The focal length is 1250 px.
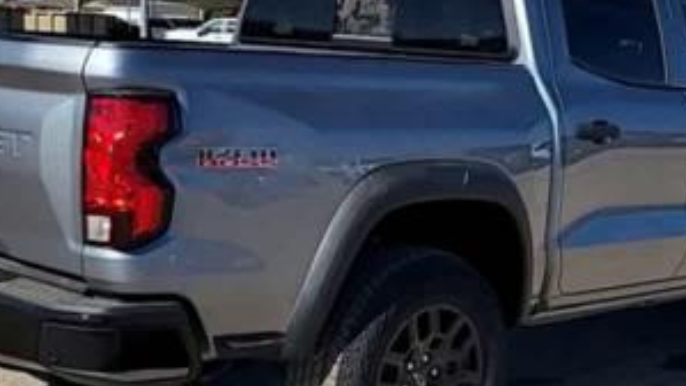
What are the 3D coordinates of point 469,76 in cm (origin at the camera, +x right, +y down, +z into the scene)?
(42, -39, 416)

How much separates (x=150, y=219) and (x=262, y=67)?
21.5 inches

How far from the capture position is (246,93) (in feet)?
11.3

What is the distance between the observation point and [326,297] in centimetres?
369

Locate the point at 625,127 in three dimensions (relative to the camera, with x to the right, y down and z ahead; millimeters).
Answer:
(1064, -246, 4694)

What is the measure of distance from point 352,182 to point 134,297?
764 mm

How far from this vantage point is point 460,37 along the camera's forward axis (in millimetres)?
4704

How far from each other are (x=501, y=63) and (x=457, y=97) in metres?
0.37

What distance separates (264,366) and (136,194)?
2040mm

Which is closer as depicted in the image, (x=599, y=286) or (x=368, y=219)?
(x=368, y=219)

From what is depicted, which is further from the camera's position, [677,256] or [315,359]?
[677,256]

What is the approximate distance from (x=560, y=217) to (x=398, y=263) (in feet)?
2.59

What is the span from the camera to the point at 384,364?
399 cm

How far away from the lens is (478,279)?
14.0 ft

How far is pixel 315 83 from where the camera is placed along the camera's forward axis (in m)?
3.65

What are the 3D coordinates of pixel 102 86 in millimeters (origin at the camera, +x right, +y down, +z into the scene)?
(-626, -277, 3266)

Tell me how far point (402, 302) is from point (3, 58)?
55.8 inches

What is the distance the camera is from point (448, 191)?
4.00 meters

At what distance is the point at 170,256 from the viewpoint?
336cm

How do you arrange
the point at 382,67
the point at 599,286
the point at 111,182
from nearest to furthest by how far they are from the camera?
the point at 111,182 < the point at 382,67 < the point at 599,286

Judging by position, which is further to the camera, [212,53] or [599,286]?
[599,286]

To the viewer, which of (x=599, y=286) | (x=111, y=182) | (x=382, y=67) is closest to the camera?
(x=111, y=182)

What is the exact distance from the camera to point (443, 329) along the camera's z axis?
420 cm
